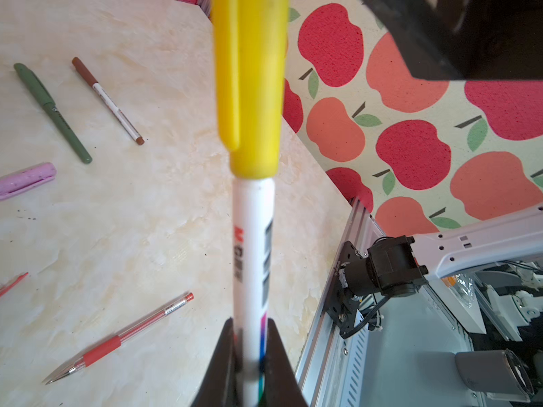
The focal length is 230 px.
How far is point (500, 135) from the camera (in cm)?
50.0
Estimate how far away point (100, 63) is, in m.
0.362
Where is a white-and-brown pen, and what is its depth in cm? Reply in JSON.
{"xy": [111, 103], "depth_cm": 32.8}
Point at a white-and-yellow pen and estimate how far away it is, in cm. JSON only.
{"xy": [253, 247], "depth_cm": 5.6}
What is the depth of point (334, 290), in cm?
44.0
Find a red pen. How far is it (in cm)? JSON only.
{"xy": [124, 338], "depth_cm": 22.6}
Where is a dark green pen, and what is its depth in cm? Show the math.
Pixel: (52, 109)
Endpoints: (18, 63), (91, 162)
Span in the image = sqrt((91 - 18)^2 + (162 - 63)^2) = 123 px
Real span ≈ 14.1 cm
Depth = focal length * real span / span in the image = 230 * 14.1 / 123 = 26.4 cm
